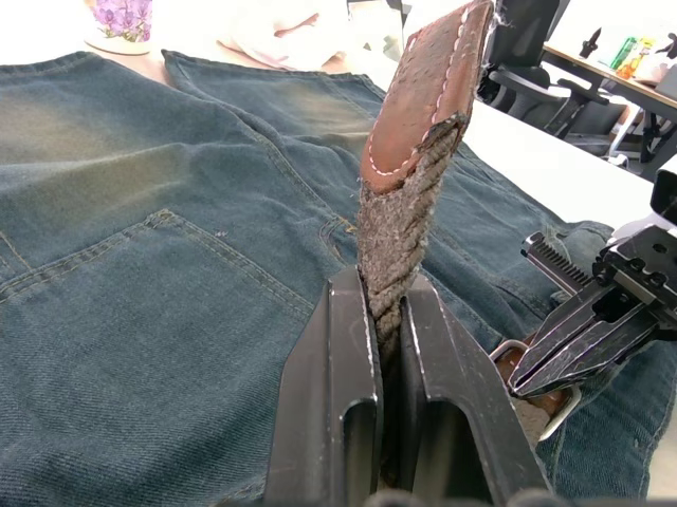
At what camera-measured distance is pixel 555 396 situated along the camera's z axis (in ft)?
0.68

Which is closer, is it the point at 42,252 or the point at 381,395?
the point at 381,395

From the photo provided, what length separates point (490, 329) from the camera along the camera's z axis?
0.817ft

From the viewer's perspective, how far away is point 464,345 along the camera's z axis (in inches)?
2.67

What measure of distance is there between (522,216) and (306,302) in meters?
0.27

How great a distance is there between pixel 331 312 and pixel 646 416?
0.27 m

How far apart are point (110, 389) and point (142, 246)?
88 millimetres

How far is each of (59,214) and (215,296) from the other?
100 mm

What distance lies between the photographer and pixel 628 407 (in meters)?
0.24

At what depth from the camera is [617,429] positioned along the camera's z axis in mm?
223

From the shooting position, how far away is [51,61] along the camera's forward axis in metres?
0.35

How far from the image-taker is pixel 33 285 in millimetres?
191

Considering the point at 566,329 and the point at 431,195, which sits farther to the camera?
the point at 566,329

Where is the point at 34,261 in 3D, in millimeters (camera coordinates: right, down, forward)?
(-149, 3, 201)

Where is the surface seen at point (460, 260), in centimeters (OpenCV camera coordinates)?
(9.1, 0.4, 30.8)

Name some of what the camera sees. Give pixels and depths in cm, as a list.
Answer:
- small square silver buckle (550,407): 20.3 cm

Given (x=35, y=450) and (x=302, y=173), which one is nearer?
(x=35, y=450)

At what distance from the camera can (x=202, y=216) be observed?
0.27 m
